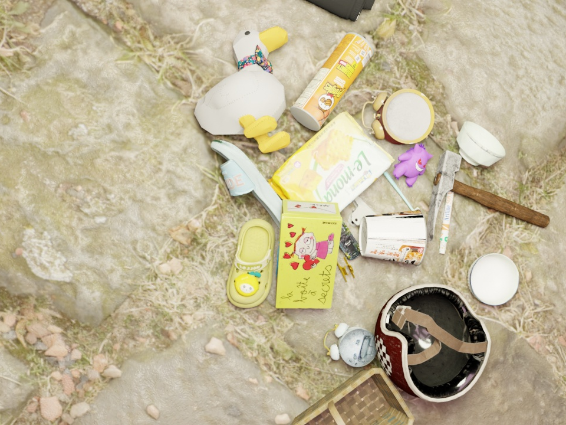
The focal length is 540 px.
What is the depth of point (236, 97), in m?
1.048
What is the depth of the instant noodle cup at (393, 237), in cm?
116.2
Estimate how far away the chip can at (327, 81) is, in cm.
116.3
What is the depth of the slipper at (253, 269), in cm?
113.1
